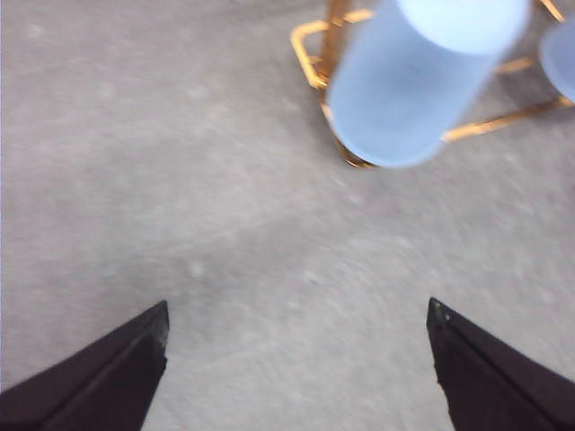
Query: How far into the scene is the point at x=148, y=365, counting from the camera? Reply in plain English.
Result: The range from the camera to the point at x=148, y=365 is 10.9 cm.
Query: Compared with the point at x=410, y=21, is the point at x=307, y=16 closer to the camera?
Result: No
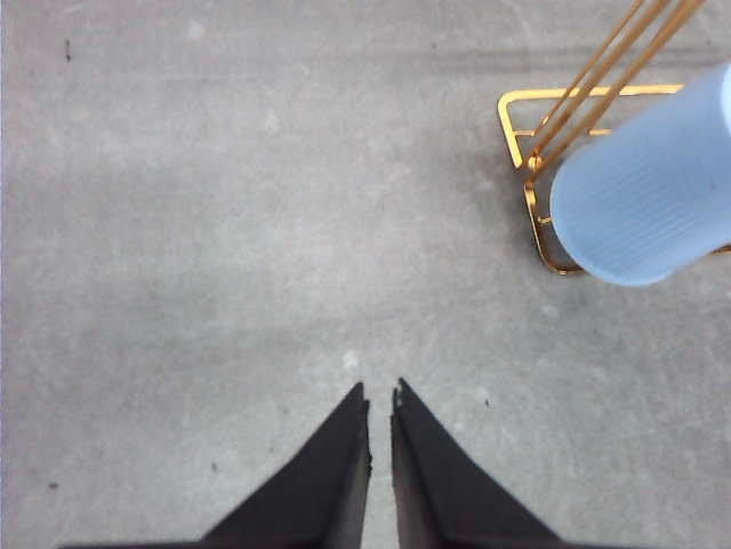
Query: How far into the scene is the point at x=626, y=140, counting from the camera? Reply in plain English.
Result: The range from the camera to the point at x=626, y=140 is 23.9 cm.
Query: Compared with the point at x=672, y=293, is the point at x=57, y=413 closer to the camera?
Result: Yes
